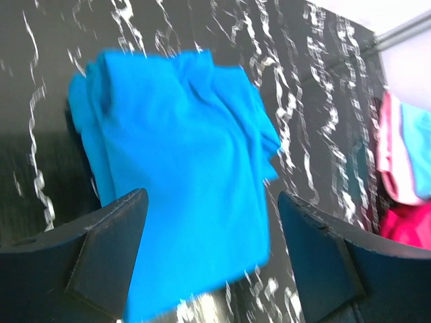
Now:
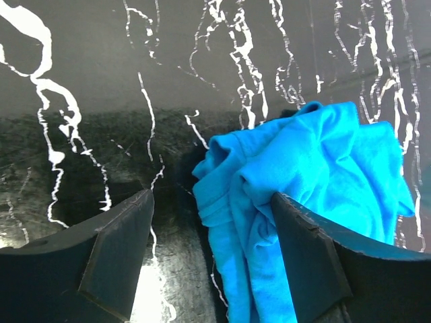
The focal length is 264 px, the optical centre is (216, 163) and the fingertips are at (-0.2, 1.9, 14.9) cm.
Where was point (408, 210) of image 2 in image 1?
[276, 146]
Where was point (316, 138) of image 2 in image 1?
[176, 70]
